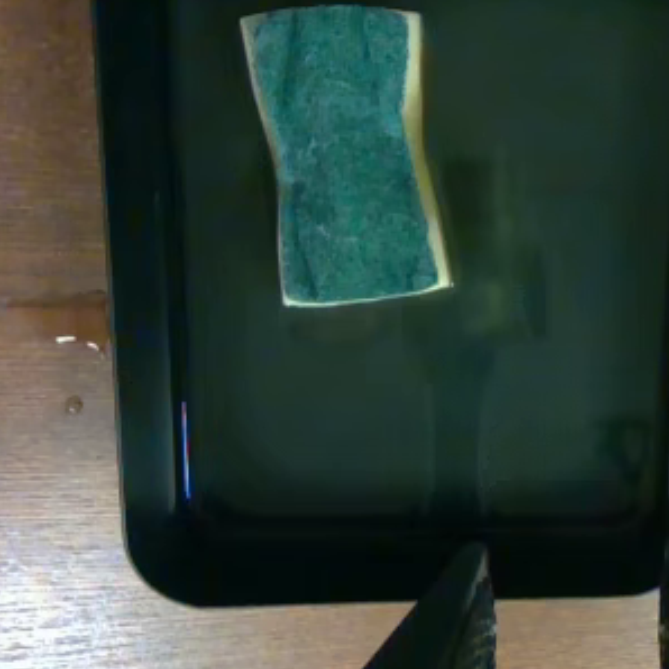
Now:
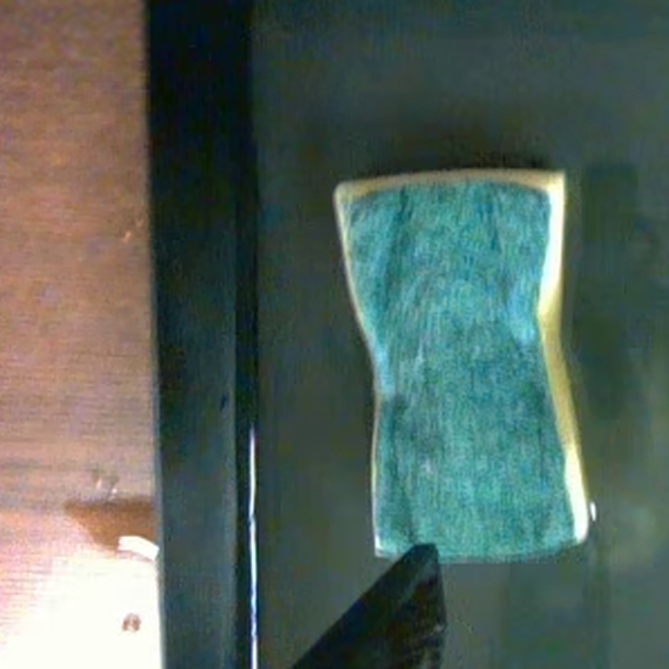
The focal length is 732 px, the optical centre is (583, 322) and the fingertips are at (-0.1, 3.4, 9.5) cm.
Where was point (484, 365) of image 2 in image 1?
[362, 151]
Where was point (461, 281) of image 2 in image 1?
[342, 82]
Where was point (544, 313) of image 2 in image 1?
[407, 114]
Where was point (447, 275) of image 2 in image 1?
[331, 76]
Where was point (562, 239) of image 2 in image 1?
[419, 59]
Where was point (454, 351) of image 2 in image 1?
[339, 136]
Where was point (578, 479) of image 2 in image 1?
[439, 245]
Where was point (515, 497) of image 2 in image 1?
[390, 251]
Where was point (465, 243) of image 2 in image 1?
[344, 53]
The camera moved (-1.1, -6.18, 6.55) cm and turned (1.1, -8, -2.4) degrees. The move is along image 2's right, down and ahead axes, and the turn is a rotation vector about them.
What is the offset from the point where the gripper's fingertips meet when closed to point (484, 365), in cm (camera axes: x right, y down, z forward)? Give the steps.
Match in image 1: (362, 151)
Lens distortion: small
With the camera's turn undone = (362, 151) rotated by (-1.1, 8, 2.4) degrees = (477, 164)
Shift in y = 164 - 365 = -201 px
Pixels from centre = 164 - 322 = -158 px
Depth = (focal length * move down - pixels from centre * move ahead) / shift = (732 * (-6.18) - (-158) * 6.55) / (-201) = (-4523.76 - (-1034.9)) / (-201) = -3488.86 / (-201) = 17.4 cm
Right of the camera = (x - centre x) * depth / focal length = (484 - 583) * 17.4 / 732 = -2.4 cm
Down from the camera = (y - centre y) * depth / focal length = (365 - 322) * 17.4 / 732 = 1.0 cm
Offset = (right, down, depth) - fingertips = (-2.4, 1.0, 17.4) - (-0.1, 3.4, 9.5) = (-2.3, -2.4, 7.9) cm
Would the fingertips close on that exact spot? no
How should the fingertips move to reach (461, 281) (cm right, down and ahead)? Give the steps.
Match in image 1: (342, 82)
Lens distortion: small
With the camera's turn undone = (342, 82) rotated by (-1.1, 8, 2.4) degrees = (461, 98)
Shift in y = 98 - 281 = -183 px
Pixels from centre = 98 - 322 = -224 px
Depth = (focal length * move down - pixels from centre * move ahead) / shift = (732 * (-6.18) - (-224) * 6.55) / (-183) = (-4523.76 - (-1467.2)) / (-183) = -3056.56 / (-183) = 16.7 cm
Right of the camera = (x - centre x) * depth / focal length = (461 - 583) * 16.7 / 732 = -2.8 cm
Down from the camera = (y - centre y) * depth / focal length = (281 - 322) * 16.7 / 732 = -0.9 cm
Offset = (right, down, depth) - fingertips = (-2.8, -0.9, 16.7) - (-0.1, 3.4, 9.5) = (-2.7, -4.3, 7.2) cm
Would the fingertips close on that exact spot? no
